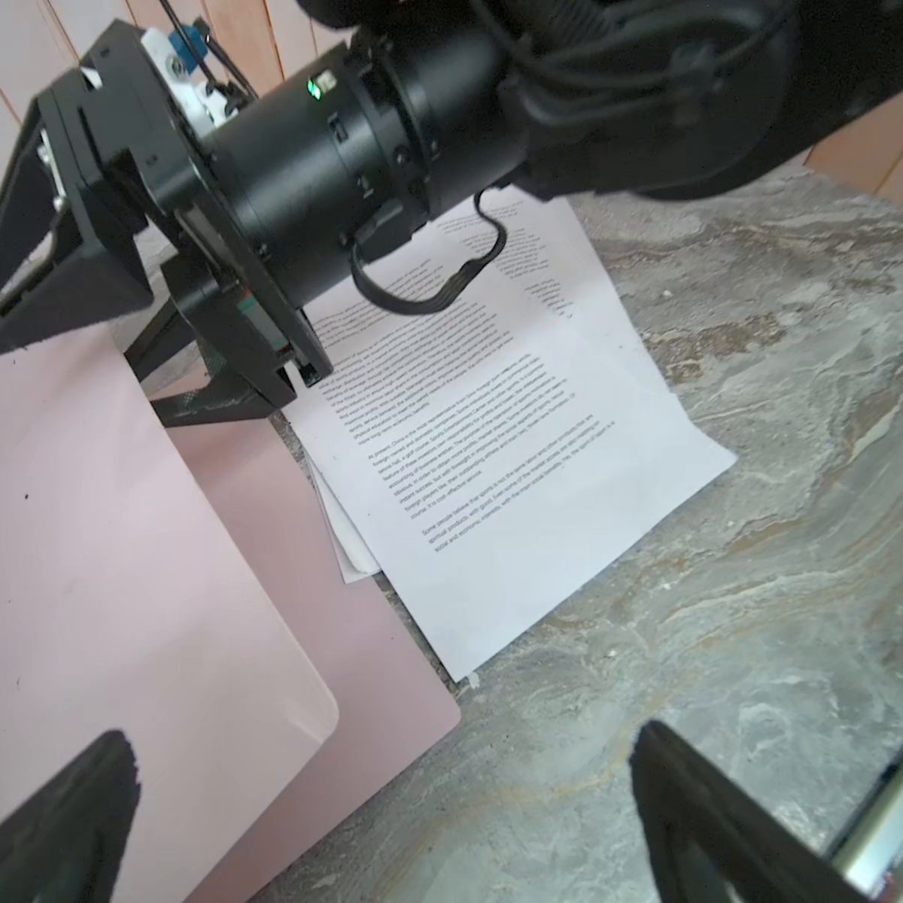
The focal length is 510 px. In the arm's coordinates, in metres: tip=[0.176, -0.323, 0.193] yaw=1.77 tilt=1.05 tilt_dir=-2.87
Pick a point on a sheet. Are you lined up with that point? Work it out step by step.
Sheet: pixel (504, 456)
Where the gripper would land if it went straight down: (426, 796)
Gap right in the picture: about 0.061 m
Gap up in the picture: about 0.177 m
Picture right, in the arm's axes = (cos(yaw), sin(yaw)) = (cos(1.77), sin(1.77)) = (-0.198, 0.980)
Picture up, in the arm's axes = (-sin(yaw), cos(yaw)) = (-0.980, -0.198)
Move = gap right * picture right + gap up * picture up = 0.061 * (-0.198, 0.980) + 0.177 * (-0.980, -0.198) = (-0.186, 0.025) m
Target = tip + move = (0.176, -0.323) + (-0.186, 0.025) = (-0.010, -0.298) m
Distance to move = sqrt((-0.186)^2 + 0.025^2) = 0.188 m
Lined up (within 0.02 m)? 0.188 >= 0.02, so no
